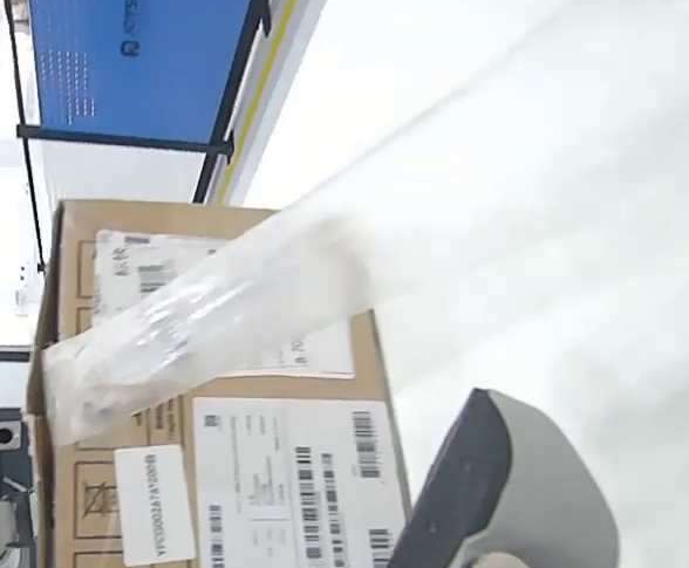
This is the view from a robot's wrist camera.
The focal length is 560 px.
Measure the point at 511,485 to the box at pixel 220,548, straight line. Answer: 18.0 cm
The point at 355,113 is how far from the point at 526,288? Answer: 17.1 cm
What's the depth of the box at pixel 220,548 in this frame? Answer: 22.4 cm
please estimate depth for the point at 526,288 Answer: 22.1 cm
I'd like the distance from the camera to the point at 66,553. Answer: 20.1 cm
